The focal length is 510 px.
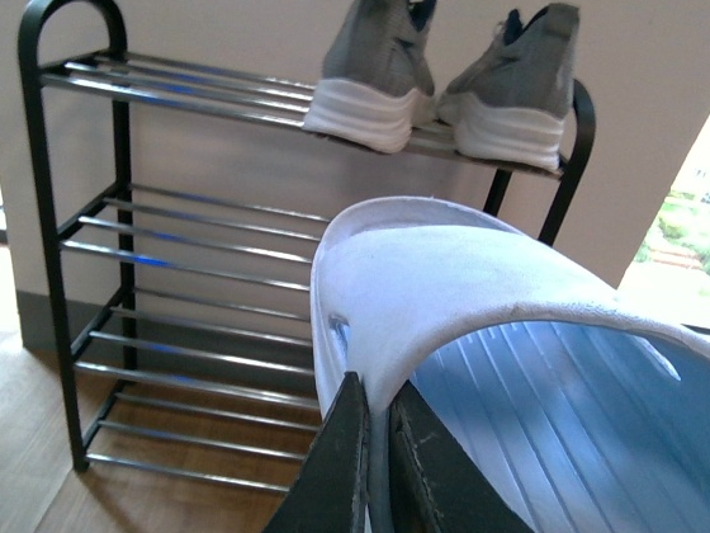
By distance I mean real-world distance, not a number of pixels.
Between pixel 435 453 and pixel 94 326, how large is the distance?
28.94 inches

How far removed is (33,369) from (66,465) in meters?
0.205

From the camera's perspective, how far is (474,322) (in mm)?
90

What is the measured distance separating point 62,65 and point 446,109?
0.358m

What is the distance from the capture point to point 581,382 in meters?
0.174

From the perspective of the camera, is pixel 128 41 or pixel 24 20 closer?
pixel 24 20

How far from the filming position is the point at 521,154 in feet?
1.480

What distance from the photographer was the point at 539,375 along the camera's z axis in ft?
0.588

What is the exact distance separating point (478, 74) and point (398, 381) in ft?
1.353

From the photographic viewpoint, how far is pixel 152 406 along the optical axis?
2.554 ft

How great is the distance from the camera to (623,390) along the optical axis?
6.56 inches

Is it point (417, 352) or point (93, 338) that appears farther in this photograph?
point (93, 338)

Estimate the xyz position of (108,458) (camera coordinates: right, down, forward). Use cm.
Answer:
(-33.9, 26.4, 67.3)

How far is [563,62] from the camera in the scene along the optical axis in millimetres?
421

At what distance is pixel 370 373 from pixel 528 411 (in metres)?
0.104

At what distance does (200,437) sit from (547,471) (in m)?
0.691

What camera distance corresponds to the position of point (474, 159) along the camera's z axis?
1.507 feet

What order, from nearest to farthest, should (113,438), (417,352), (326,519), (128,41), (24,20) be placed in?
(326,519), (417,352), (24,20), (128,41), (113,438)

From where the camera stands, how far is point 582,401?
171mm

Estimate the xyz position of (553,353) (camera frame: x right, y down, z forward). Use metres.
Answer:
(0.071, 0.031, 0.182)

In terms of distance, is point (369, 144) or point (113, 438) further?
point (113, 438)

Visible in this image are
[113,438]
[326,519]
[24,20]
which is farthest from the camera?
[113,438]

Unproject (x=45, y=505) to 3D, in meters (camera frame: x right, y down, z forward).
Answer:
(-0.392, 0.303, 0.614)
